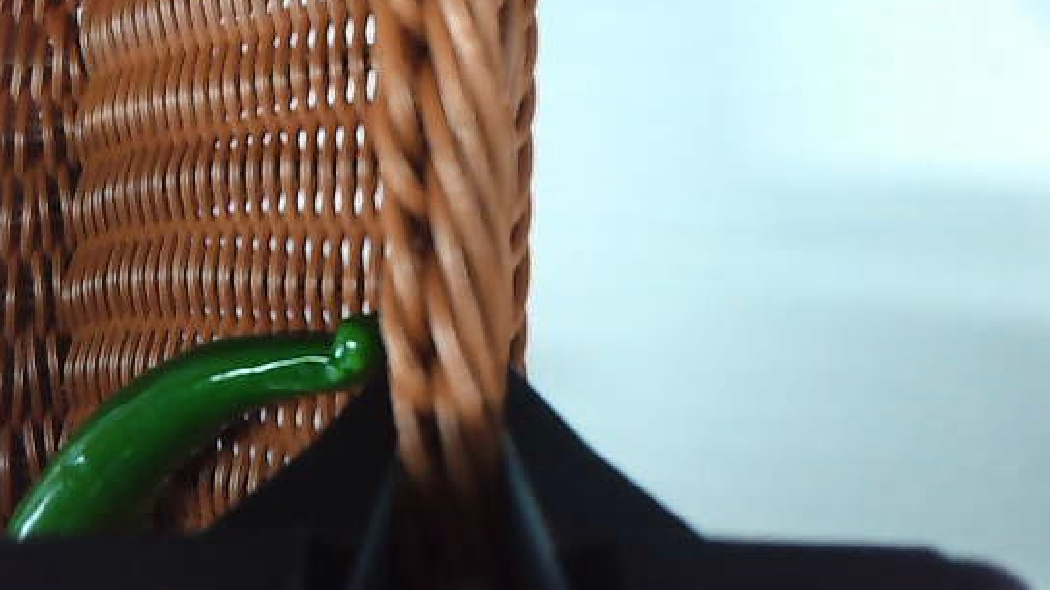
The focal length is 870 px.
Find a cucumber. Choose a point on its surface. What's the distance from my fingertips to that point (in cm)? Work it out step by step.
Where the fingertips would meet: pixel (453, 409), depth: about 12.3 cm
Cucumber: pixel (171, 424), depth: about 17.3 cm
Ahead = object depth - fingertip depth = 17.3 - 12.3 = 5.0 cm
Right of the fingertips: about -5.5 cm
Down from the fingertips: about 1.5 cm
Straight-line distance = sqrt(ahead^2 + right^2 + down^2) = sqrt(5.0^2 + (-5.5)^2 + 1.5^2) = 7.6 cm
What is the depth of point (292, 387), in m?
0.171
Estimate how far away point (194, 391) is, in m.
0.173
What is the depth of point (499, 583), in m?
0.094
